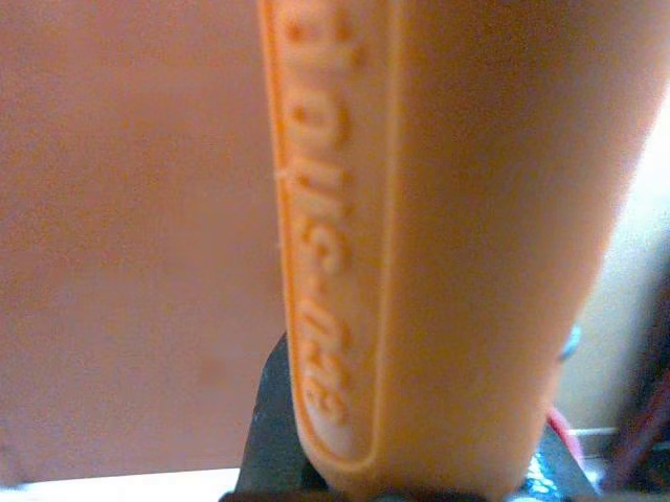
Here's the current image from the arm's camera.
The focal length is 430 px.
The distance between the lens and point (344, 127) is 52 mm.
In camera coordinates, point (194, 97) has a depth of 567 mm.
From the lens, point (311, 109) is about 53 mm away.
